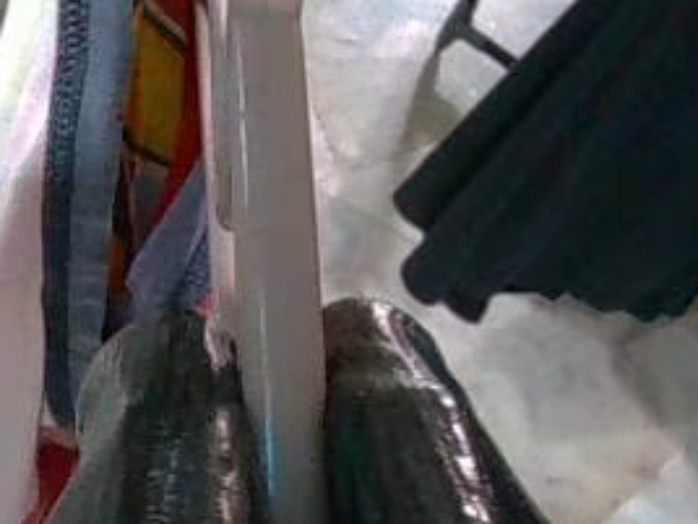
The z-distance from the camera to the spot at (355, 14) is 125.9 centimeters.
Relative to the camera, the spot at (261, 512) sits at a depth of 7.0 centimeters.
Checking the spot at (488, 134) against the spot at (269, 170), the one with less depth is the spot at (269, 170).
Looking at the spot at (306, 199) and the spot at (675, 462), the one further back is the spot at (675, 462).
